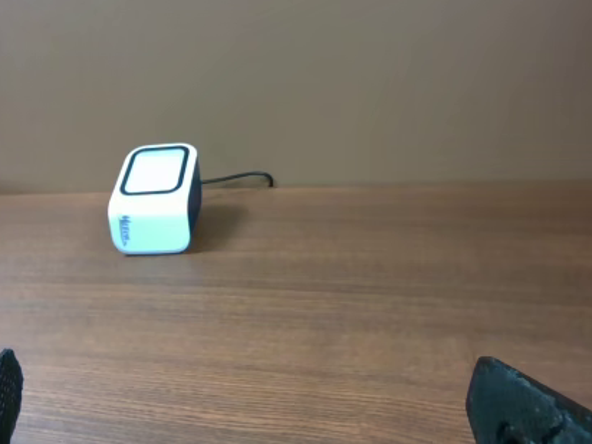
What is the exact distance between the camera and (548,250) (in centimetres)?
46.9

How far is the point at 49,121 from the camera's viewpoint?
628 millimetres

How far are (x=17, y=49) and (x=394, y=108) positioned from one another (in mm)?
500

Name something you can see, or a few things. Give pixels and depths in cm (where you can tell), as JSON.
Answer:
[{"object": "plain brown wall", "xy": [364, 51], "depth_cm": 54.6}, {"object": "dark cable", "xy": [237, 176]}]

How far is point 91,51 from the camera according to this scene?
573 millimetres

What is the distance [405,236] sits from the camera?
0.509 meters

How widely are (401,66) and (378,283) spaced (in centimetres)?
26.7

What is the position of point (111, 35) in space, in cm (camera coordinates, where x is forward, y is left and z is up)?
(56.0, 23.5, 23.7)

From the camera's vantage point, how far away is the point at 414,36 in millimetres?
534

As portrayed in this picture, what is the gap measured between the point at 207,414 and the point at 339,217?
0.976 ft

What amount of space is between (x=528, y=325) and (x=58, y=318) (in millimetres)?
397

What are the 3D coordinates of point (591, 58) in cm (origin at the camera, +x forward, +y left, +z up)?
(53.0, -31.5, 17.7)

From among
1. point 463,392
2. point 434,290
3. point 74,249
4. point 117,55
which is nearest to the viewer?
point 463,392

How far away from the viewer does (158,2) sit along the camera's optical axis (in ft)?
1.757

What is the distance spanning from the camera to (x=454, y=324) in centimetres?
38.4

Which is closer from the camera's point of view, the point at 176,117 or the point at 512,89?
the point at 512,89

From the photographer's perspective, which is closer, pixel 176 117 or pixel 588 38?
pixel 588 38

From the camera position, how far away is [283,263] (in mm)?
473
